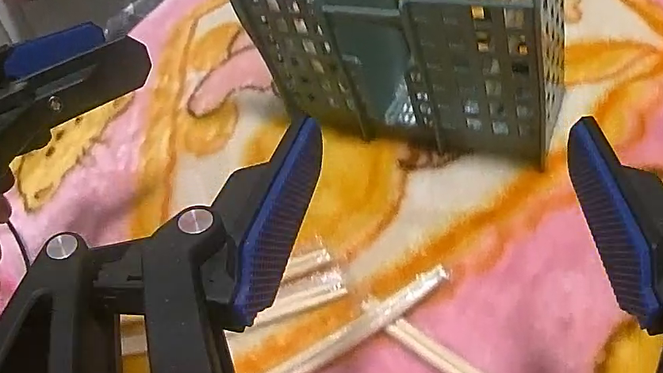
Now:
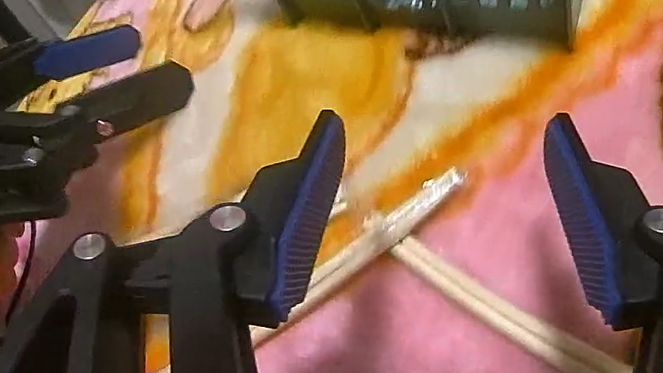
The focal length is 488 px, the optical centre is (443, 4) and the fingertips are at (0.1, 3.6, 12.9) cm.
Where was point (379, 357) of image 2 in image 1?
out of view
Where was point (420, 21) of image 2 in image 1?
[413, 135]
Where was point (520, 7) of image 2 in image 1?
[501, 133]
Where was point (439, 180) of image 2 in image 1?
[428, 274]
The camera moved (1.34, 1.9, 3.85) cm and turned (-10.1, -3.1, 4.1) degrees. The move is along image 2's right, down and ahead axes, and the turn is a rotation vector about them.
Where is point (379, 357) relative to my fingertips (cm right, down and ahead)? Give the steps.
In image 1: out of view, so can't triangulate
Depth: about 13.9 cm
Right of the camera: about -2.3 cm
Down from the camera: about 12.5 cm
Offset = (right, down, depth) - fingertips = (-2.3, 12.5, 13.9) - (0.1, 3.6, 12.9) = (-2.4, 8.9, 1.0) cm
Between the fingers? no
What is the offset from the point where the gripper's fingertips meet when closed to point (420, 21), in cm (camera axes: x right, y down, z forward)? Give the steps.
In image 1: (413, 135)
Lens distortion: too large to triangulate
Depth: about 24.9 cm
Right of the camera = (x - centre x) * depth / focal length = (420 - 443) * 24.9 / 488 = -1.2 cm
Down from the camera = (y - centre y) * depth / focal length = (21 - 4) * 24.9 / 488 = 0.9 cm
Offset = (right, down, depth) - fingertips = (-1.2, 0.9, 24.9) - (0.1, 3.6, 12.9) = (-1.3, -2.7, 12.0) cm
Between the fingers? no
